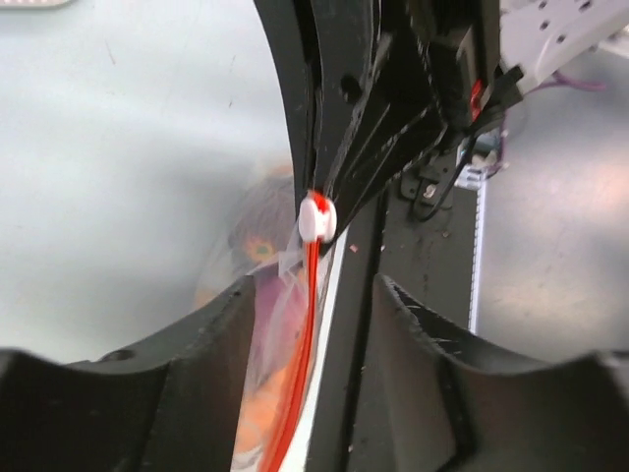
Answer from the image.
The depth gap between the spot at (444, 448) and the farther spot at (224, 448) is 1.0 in.
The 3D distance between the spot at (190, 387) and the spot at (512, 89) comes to 14.4 in.
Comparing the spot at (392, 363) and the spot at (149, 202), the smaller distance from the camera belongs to the spot at (392, 363).
